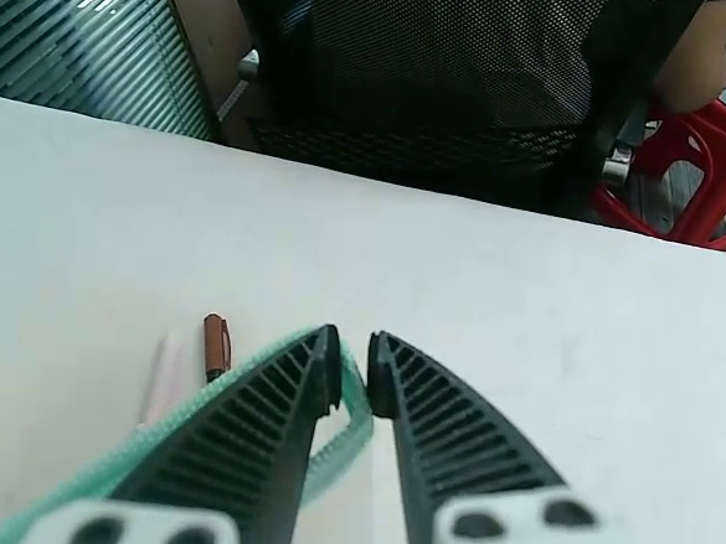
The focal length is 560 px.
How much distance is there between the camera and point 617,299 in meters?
0.405

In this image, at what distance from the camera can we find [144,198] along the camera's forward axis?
483mm

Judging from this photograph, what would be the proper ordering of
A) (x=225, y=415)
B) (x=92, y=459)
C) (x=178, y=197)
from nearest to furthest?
1. (x=225, y=415)
2. (x=92, y=459)
3. (x=178, y=197)

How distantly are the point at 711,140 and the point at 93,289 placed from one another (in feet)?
3.759

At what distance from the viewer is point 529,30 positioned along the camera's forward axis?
1.610 ft

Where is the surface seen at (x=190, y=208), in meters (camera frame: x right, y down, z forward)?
(-0.143, -0.053, 0.473)

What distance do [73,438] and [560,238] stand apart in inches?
14.61

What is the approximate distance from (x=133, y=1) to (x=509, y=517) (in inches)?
50.71

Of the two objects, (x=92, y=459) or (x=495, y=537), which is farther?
(x=92, y=459)

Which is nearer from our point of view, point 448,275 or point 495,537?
point 495,537

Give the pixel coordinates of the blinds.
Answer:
(65, 31)

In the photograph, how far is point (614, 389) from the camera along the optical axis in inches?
14.34

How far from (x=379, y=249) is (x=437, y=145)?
237 mm

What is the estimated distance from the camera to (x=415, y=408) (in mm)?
108

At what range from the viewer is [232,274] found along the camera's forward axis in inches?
16.95

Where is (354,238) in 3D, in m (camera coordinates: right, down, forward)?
(-0.007, -0.027, 0.448)

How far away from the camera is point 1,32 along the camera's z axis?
0.906 meters

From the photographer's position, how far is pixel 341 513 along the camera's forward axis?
1.071ft
